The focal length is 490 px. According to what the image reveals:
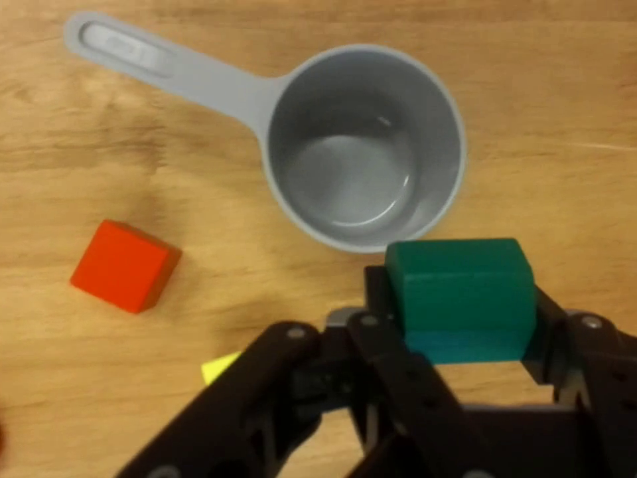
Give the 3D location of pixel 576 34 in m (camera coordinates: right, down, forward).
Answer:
(0.147, -0.117, 0.269)

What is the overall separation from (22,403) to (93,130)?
0.454ft

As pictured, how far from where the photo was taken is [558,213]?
10.52 inches

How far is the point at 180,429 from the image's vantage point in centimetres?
8.9

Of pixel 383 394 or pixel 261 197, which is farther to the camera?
pixel 261 197

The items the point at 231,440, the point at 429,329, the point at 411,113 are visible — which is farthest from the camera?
the point at 411,113

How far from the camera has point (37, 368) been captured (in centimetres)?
24.9

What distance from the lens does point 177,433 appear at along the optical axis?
0.290 ft

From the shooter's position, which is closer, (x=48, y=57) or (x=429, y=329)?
(x=429, y=329)

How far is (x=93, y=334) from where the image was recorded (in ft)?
0.823

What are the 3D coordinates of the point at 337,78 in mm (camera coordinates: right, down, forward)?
(9, -72, 218)

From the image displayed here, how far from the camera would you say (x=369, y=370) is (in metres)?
0.103

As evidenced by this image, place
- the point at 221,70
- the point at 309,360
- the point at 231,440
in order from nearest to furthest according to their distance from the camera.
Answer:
the point at 231,440
the point at 309,360
the point at 221,70

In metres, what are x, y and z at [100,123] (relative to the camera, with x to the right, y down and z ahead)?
(-0.108, -0.058, 0.253)

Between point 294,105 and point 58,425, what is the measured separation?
0.193m

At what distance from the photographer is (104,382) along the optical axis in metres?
0.251

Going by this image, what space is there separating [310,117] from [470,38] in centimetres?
10.5

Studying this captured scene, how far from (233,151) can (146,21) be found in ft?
0.254

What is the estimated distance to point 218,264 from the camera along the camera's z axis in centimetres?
25.5

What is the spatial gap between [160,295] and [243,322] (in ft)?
0.143

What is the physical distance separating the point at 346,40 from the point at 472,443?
0.233 m

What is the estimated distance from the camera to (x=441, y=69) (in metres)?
0.264

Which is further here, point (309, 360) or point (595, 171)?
point (595, 171)
